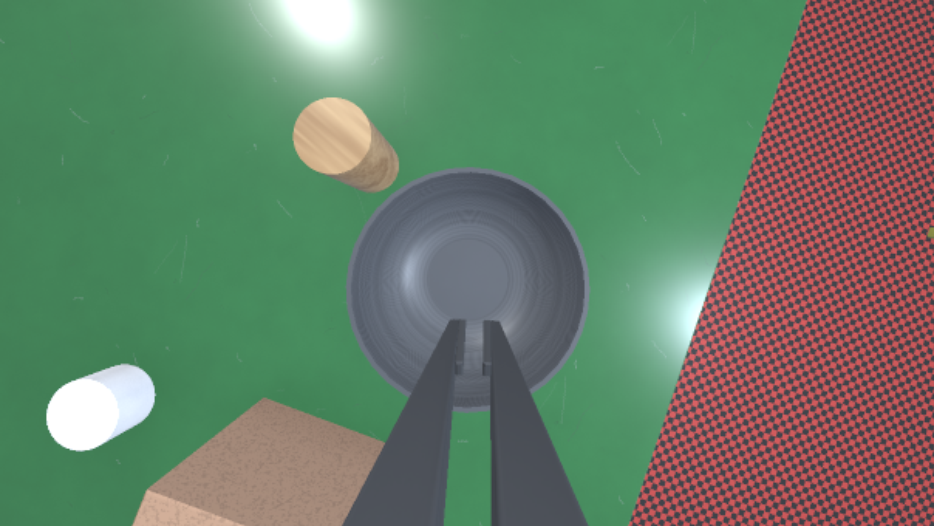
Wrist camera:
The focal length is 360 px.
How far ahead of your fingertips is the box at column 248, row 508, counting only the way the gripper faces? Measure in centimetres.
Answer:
Estimated 0.5 centimetres.
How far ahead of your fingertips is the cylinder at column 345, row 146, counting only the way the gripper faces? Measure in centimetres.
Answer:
Estimated 10.4 centimetres.
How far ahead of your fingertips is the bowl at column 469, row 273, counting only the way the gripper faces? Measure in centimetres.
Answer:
Estimated 13.5 centimetres.
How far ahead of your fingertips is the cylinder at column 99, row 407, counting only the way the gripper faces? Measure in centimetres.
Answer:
Estimated 6.2 centimetres.
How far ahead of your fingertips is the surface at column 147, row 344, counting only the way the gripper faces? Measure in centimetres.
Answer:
Estimated 10.3 centimetres.
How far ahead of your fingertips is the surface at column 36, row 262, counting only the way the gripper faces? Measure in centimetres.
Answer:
Estimated 12.9 centimetres.
